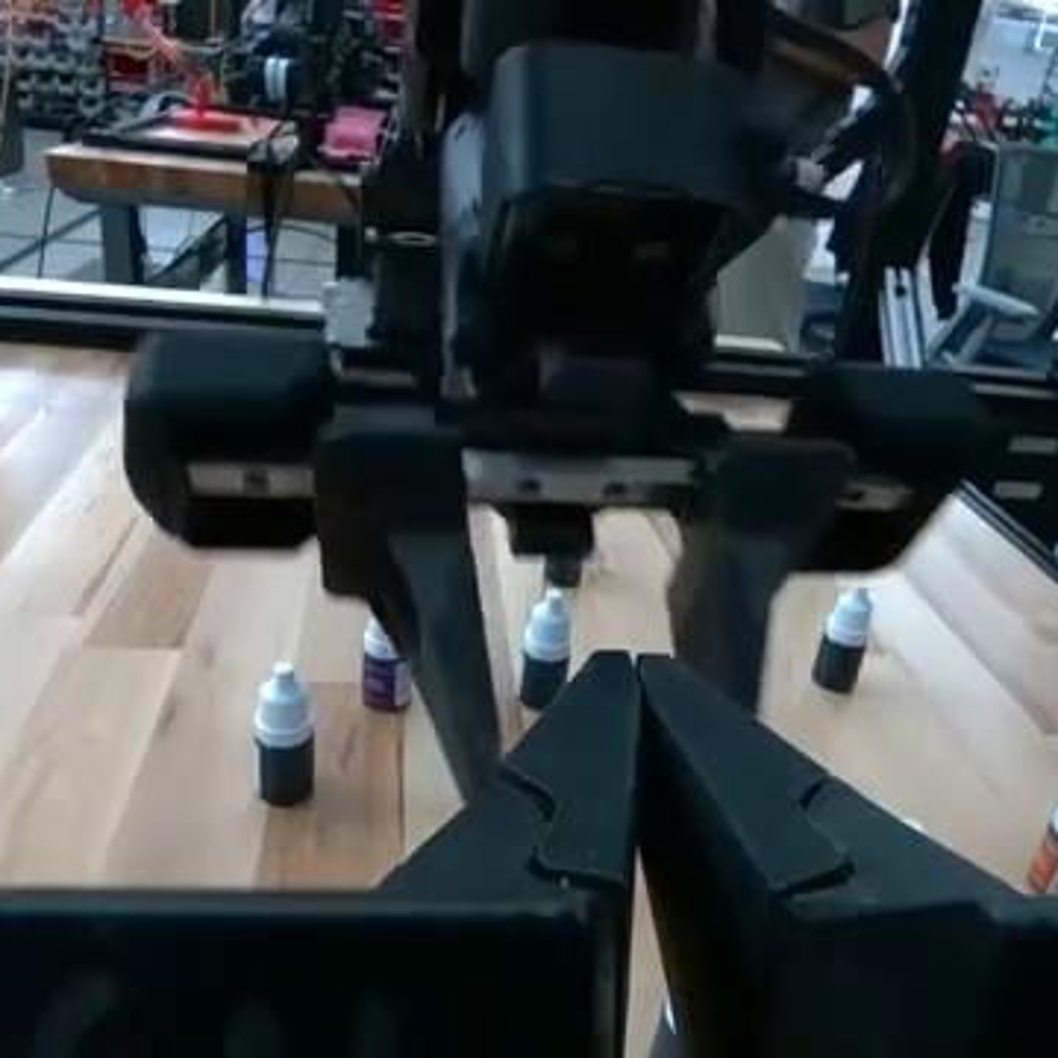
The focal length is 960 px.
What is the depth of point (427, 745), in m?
0.35
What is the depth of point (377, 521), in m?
0.20
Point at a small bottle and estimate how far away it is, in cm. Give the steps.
Location: (280, 721)
Edge pixels: (285, 662), (285, 806)
Size in pixels = 806 - 662 = 144 px
Real size ≈ 4.9 cm
Distance from the camera = focal length × real size / size in pixels = 960 × 4.9 / 144 = 32.7 cm
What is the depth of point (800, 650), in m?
0.44
